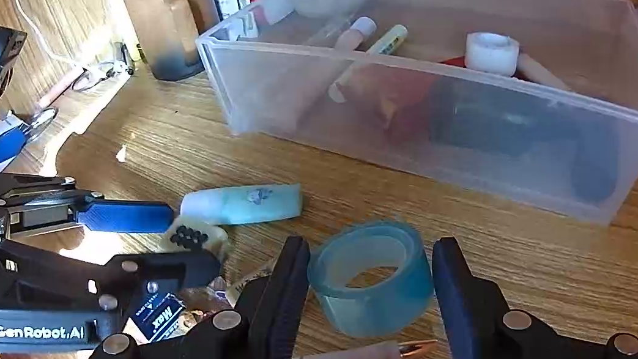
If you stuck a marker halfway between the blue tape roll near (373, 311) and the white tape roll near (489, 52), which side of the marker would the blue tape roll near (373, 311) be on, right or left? left
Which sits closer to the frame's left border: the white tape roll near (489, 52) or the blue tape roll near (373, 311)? the blue tape roll
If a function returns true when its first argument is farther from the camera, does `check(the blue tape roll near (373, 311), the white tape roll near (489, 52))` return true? no
